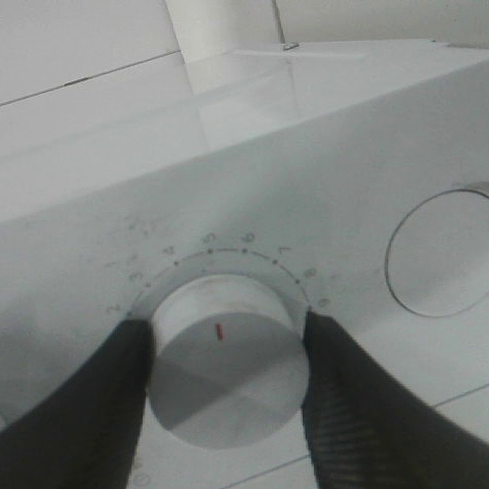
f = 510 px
Q1. How far to the left or right of where the gripper is pointing is the round recessed button (inches)?
A1. 2.3 to the right

Q2. camera view, up or down, to get the fingers pointed at the round recessed button
A2. up

Q3. How far forward until the jaws are level with the round recessed button (inches)?
A3. 0.7

